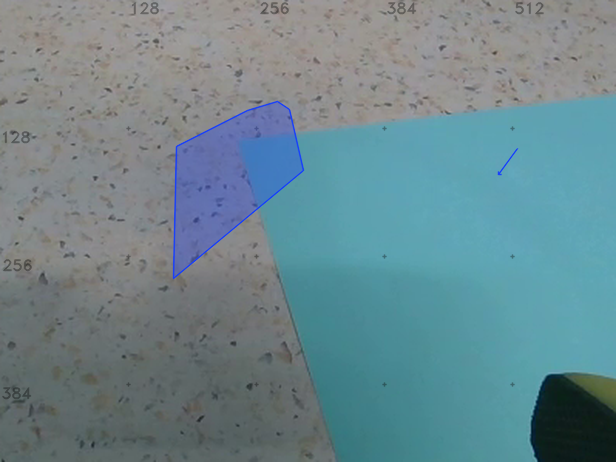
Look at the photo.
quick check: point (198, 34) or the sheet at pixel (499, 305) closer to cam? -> the sheet at pixel (499, 305)
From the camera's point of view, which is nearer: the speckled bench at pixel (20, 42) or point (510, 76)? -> the speckled bench at pixel (20, 42)
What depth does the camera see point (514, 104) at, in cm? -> 25 cm
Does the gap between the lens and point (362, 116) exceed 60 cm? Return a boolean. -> false
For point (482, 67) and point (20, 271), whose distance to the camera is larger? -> point (482, 67)
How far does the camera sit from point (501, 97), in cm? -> 25 cm
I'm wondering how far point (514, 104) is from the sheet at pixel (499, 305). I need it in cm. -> 9 cm
